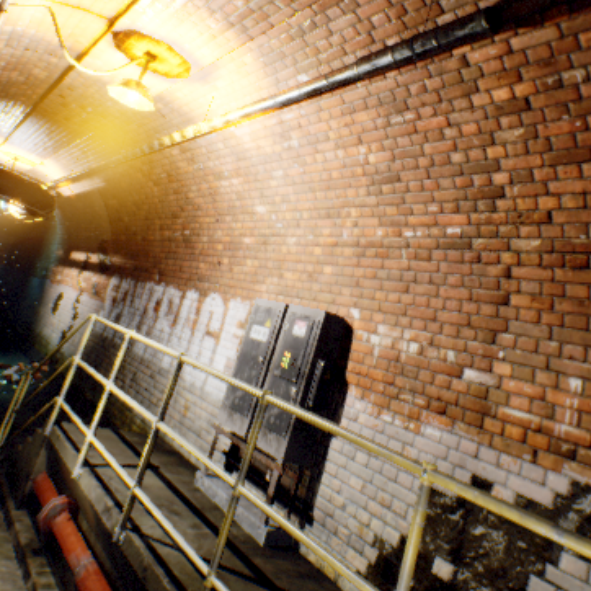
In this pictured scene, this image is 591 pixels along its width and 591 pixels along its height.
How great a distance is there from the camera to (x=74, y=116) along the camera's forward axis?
7496mm

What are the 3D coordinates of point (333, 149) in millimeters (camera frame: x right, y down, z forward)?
(357, -1352, 4613)

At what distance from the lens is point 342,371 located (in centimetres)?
482

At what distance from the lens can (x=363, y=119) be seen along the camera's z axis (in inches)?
162

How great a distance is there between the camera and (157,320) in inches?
332

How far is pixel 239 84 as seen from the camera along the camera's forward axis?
4.89 meters

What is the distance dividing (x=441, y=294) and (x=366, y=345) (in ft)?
2.97

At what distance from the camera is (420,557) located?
12.3ft

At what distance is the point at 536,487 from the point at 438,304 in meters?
1.38

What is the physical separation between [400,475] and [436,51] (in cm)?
297

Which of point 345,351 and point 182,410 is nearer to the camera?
point 345,351

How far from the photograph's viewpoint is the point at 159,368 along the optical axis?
7902 mm

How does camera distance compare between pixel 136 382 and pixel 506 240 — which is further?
pixel 136 382

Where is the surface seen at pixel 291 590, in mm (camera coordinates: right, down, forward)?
(-8, 1956, 3943)

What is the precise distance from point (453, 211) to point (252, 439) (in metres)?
2.13

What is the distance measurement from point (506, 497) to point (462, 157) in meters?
2.21

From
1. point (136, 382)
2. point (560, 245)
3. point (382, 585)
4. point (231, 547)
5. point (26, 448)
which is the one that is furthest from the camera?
point (136, 382)

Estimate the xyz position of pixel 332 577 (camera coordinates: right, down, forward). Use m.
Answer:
(0.30, 2.07, 4.34)

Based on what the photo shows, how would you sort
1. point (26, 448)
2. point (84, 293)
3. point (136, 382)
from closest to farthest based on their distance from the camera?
1. point (26, 448)
2. point (136, 382)
3. point (84, 293)

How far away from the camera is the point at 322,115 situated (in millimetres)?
4445

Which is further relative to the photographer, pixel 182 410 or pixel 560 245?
pixel 182 410

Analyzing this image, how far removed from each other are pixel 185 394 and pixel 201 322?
0.92 metres

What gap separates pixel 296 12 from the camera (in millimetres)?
3450
